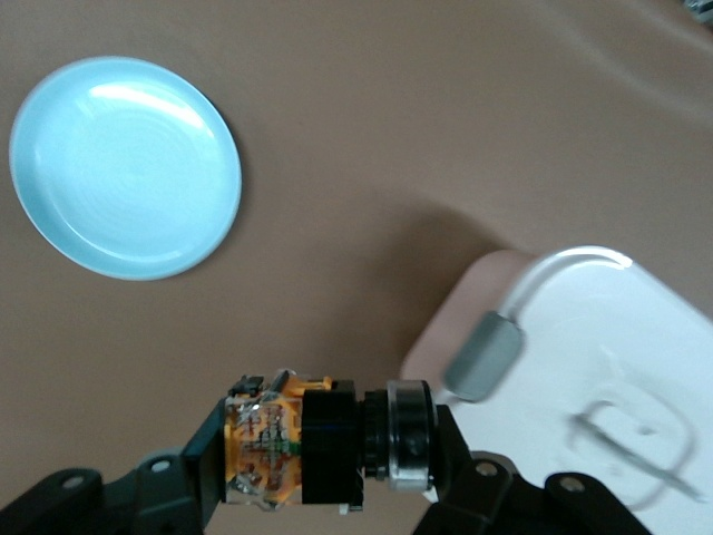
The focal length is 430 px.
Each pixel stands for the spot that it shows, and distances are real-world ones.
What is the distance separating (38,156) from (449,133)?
0.369m

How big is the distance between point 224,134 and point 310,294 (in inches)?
6.69

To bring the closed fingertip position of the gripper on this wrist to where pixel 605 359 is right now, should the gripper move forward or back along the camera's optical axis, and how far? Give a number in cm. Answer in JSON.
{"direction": "forward", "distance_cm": 15.9}

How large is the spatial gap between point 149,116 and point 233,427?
33.6cm

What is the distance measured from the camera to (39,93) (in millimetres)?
349

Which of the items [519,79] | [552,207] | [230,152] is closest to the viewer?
[230,152]

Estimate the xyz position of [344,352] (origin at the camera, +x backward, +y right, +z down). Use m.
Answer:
(-0.455, -0.016, 0.085)

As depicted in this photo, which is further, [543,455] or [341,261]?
[341,261]

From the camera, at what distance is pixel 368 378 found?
46.5 centimetres

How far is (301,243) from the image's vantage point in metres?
0.424

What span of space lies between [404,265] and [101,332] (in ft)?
0.996

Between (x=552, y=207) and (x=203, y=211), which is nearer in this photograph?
(x=203, y=211)

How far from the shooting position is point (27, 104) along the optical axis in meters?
0.349

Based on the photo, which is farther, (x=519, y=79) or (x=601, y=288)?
(x=519, y=79)

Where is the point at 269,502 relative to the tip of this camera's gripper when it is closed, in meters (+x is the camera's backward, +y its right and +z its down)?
(0.035, -0.017, 0.007)

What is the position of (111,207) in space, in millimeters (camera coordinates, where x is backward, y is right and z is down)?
(-386, -224, -58)

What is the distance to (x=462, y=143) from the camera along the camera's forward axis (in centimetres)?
42.7

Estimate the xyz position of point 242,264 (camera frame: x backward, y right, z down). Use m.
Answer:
(-0.420, -0.115, -0.007)

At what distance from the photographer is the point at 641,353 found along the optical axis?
327mm

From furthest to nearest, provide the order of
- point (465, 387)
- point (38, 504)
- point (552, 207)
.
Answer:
point (552, 207) → point (465, 387) → point (38, 504)

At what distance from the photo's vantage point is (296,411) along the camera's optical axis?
0.433 feet

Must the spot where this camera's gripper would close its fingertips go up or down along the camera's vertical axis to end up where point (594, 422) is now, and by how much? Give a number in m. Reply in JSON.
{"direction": "down", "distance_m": 0.055}

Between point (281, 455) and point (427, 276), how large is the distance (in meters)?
0.338

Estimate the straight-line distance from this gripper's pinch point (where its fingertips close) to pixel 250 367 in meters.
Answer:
0.299

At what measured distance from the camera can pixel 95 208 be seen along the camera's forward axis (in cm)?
38.5

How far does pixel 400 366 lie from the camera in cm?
46.9

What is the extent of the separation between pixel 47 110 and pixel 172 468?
0.376 metres
